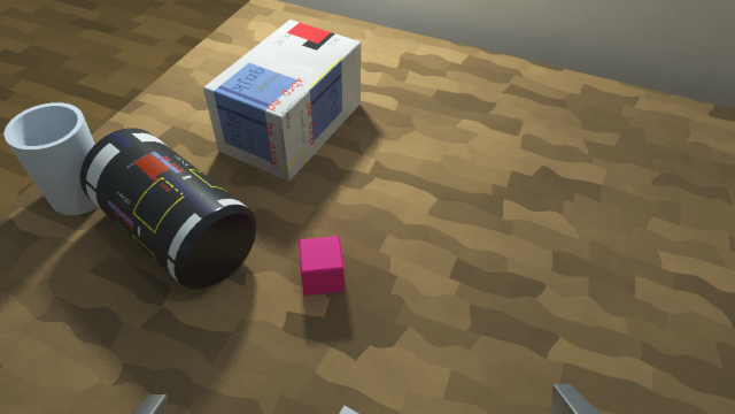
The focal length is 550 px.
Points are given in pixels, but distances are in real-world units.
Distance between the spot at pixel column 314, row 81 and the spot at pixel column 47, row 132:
8.1 in
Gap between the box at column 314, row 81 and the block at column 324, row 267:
3.3 in
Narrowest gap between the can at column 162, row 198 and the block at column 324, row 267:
1.2 in
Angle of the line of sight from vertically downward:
42°
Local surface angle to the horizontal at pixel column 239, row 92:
0°
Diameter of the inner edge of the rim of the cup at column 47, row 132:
1.8 in
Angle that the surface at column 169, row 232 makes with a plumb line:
48°
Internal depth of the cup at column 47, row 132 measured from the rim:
2.7 in
